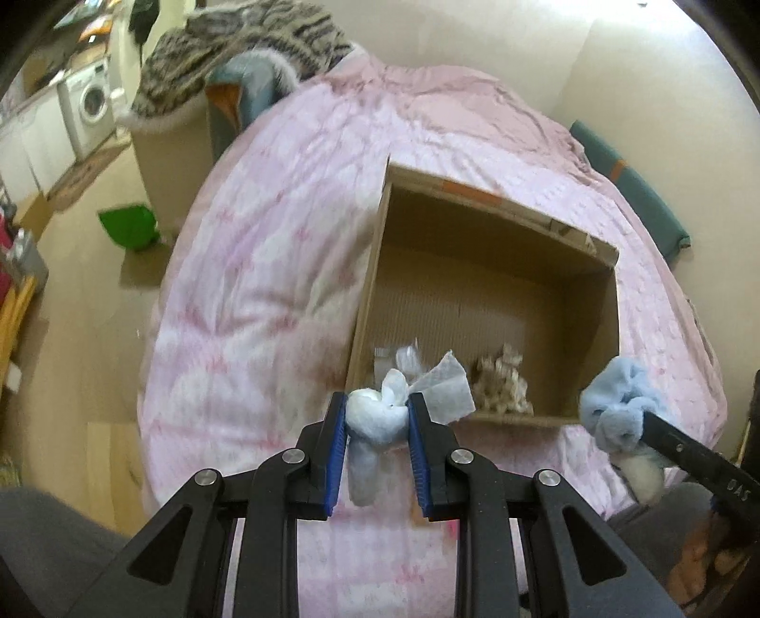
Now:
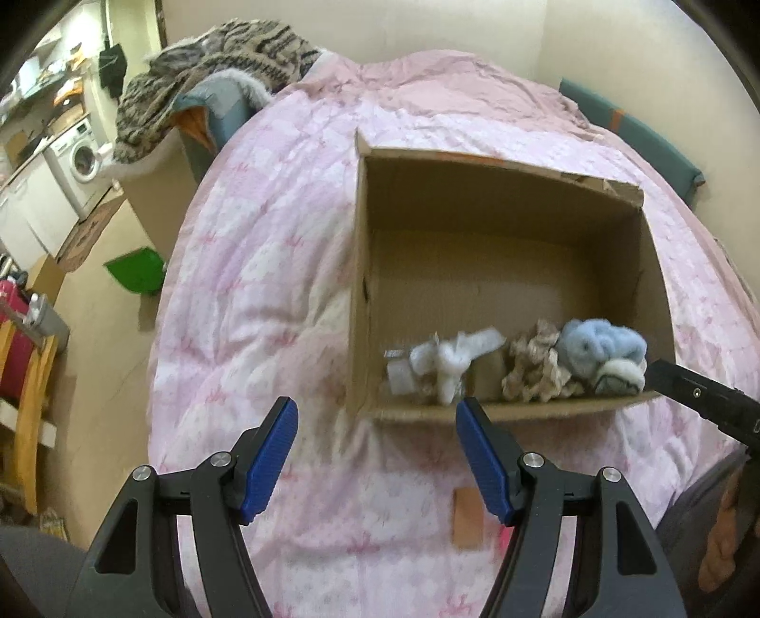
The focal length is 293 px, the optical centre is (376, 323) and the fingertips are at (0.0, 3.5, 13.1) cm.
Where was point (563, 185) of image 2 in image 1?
[548, 238]
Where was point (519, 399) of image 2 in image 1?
[480, 406]
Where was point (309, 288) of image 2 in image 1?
[312, 281]
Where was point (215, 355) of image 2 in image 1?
[217, 327]
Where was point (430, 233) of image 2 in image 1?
[427, 254]
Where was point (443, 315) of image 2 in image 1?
[426, 326]
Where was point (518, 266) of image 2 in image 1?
[496, 296]
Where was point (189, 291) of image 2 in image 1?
[201, 262]
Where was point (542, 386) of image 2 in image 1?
[501, 399]
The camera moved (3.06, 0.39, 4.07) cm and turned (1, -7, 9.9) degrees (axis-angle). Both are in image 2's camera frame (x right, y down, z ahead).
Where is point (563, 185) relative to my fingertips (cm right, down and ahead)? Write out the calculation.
Same point in image 1: (548, 238)
Lens distortion: too large to triangulate
Depth ≈ 19.4 cm
Right of the camera ≈ 16.1 cm
Down from the camera ≈ -11.9 cm
Offset = (right, down, depth) - fingertips = (16.1, -11.9, 19.4) - (0.0, 3.5, 13.1) = (16.1, -15.4, 6.3) cm
Would closing now pinch that exact spot? no
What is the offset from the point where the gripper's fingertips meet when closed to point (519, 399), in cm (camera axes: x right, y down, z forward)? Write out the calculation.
Same point in image 1: (480, 406)
Lens distortion: too large to triangulate
Depth ≈ 22.8 cm
Right of the camera ≈ 12.5 cm
Down from the camera ≈ 6.6 cm
Offset = (right, down, depth) - fingertips = (12.5, 6.6, 22.8) - (0.0, 3.5, 13.1) = (12.5, 3.1, 9.7) cm
Would closing now pinch that exact spot? no
